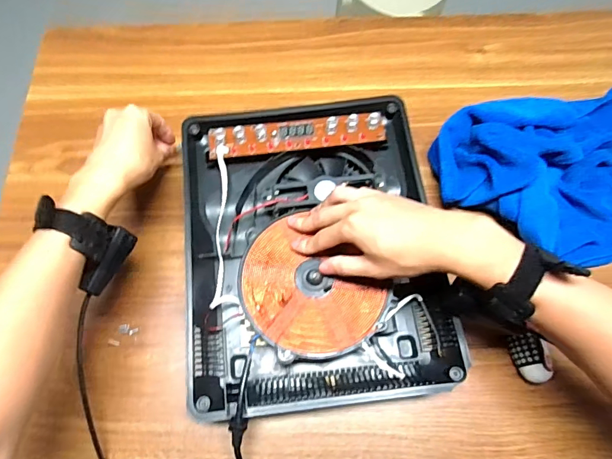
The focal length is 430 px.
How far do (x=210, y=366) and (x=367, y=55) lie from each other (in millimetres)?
482

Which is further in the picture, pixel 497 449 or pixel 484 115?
pixel 484 115

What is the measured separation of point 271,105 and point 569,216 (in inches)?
15.48

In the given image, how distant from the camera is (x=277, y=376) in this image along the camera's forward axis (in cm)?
44.9

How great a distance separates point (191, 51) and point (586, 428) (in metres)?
0.67

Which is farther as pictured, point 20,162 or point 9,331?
point 20,162

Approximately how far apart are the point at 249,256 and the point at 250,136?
15.0cm

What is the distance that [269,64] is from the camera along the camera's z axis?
2.006 ft

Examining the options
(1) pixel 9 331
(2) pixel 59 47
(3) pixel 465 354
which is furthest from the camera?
(2) pixel 59 47

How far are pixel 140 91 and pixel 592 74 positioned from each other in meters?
0.65

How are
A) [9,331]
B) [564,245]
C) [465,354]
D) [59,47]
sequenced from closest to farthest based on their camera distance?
[9,331]
[465,354]
[564,245]
[59,47]

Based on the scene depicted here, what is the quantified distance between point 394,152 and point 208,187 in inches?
9.08

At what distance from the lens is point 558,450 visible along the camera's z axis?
44.6 centimetres

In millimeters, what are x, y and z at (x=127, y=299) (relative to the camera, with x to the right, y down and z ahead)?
(-207, 81, 488)

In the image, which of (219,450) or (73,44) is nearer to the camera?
(219,450)

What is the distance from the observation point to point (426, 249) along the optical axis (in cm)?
36.9

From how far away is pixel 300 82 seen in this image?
0.60 m

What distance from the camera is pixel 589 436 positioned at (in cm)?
44.6

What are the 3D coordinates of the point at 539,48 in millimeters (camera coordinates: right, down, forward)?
(347, -270, 655)

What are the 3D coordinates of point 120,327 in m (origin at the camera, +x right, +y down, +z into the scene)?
(-0.210, 0.111, 0.476)

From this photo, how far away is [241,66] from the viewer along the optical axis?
2.006 ft

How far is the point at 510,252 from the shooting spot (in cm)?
35.3

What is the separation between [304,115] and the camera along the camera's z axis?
538 mm
